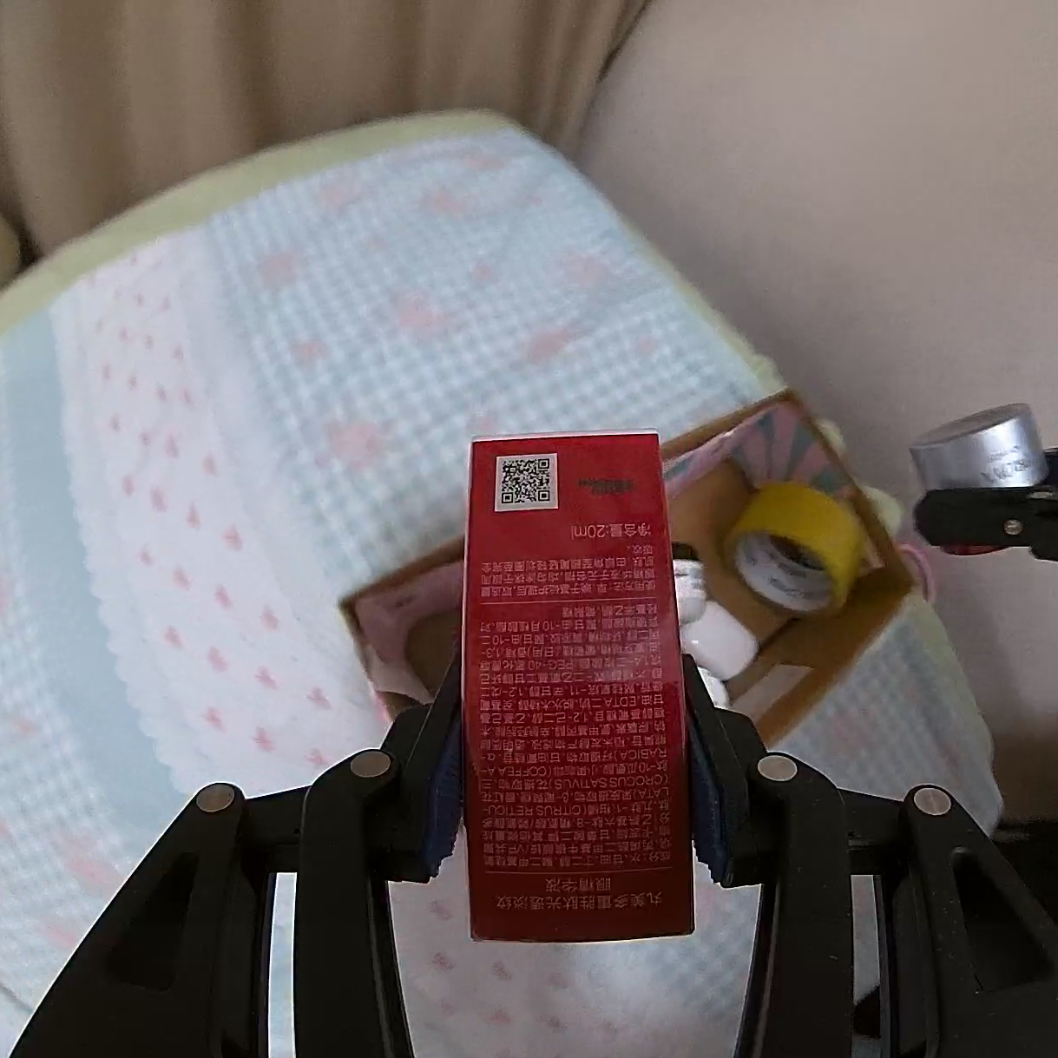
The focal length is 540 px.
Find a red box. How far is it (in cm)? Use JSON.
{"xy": [573, 644], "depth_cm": 9.5}
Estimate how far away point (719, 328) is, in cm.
48.3
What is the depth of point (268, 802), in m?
0.069
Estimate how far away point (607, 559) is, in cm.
10.0
